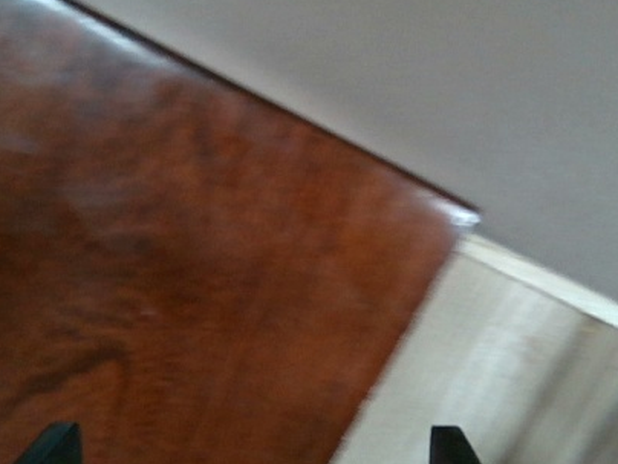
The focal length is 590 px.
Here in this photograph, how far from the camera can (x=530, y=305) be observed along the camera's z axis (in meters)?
0.33

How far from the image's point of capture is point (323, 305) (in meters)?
0.23

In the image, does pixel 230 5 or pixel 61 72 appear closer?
pixel 61 72

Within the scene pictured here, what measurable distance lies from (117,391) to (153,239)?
0.215 feet

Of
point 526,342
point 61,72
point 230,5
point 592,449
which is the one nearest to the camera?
point 61,72

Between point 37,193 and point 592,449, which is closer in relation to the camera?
point 37,193

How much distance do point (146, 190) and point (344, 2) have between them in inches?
9.99

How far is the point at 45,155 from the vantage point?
22.3 centimetres

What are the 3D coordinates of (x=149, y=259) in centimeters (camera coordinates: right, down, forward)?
(-6.2, 1.1, 23.0)

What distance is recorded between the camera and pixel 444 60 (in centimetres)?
42.1

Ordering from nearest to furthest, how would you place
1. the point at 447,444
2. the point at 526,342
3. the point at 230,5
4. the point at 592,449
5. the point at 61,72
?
1. the point at 447,444
2. the point at 61,72
3. the point at 592,449
4. the point at 526,342
5. the point at 230,5

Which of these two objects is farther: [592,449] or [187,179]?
[592,449]

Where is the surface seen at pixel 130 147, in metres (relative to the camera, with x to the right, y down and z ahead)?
(-0.067, -0.032, 0.222)

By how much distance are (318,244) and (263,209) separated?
0.99 inches

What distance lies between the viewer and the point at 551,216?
44.0cm

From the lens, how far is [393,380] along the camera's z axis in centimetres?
33.1

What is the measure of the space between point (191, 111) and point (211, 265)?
59mm

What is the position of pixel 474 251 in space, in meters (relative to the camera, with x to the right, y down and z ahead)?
(0.080, 0.010, 0.289)

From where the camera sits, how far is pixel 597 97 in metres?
0.42

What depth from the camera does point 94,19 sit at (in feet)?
0.71

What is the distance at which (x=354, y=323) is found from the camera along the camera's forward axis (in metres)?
0.23

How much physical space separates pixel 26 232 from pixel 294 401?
125 mm

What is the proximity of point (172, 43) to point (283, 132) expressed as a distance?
237 millimetres
